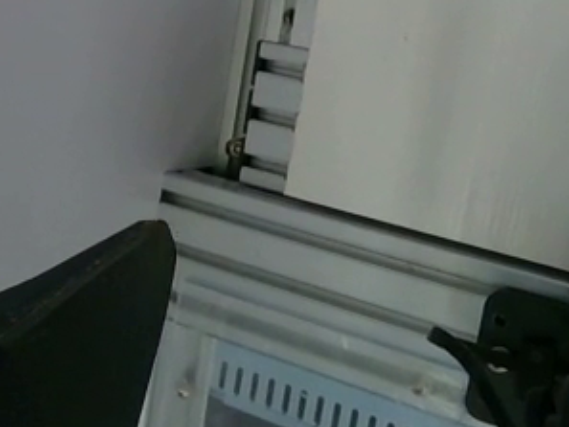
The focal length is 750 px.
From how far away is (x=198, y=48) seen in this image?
46.5 centimetres

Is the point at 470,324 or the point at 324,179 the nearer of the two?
the point at 470,324

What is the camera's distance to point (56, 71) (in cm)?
37.8

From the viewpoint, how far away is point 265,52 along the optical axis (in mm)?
454

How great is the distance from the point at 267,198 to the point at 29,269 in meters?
0.133

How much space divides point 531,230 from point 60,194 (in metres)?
0.244

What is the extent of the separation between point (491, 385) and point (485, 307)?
0.133 feet

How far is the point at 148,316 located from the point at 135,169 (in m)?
0.318

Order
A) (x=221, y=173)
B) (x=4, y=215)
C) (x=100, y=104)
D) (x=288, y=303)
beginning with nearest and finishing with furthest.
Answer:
1. (x=4, y=215)
2. (x=100, y=104)
3. (x=288, y=303)
4. (x=221, y=173)

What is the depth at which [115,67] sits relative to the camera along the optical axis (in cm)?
41.3

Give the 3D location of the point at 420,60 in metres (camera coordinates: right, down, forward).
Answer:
(0.072, -0.082, 0.389)

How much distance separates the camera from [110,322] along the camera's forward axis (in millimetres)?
124

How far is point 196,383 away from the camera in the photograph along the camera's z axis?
48.1cm

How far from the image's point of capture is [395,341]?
0.415m

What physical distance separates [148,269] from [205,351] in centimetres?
34.3

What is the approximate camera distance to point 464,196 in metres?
0.387

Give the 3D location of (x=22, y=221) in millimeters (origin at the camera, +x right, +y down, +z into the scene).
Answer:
(-127, 3, 385)

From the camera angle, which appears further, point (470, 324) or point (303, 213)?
point (303, 213)

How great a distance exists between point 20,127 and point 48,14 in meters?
0.055

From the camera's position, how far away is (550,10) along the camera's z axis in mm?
352

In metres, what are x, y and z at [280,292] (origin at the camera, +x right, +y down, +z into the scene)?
(-0.001, 0.045, 0.447)

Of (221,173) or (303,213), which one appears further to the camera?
(221,173)

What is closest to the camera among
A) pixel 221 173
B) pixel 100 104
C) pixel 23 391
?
pixel 23 391
